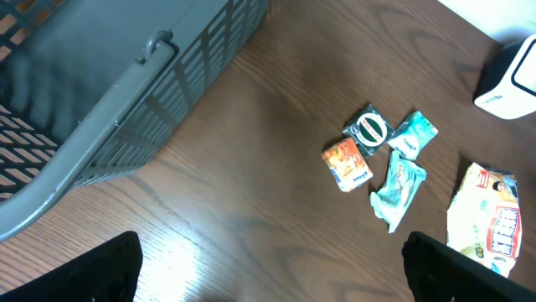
The basket at pixel column 56, row 159 and the package at pixel column 391, row 200, which one is more close to the robot fingers?
the basket
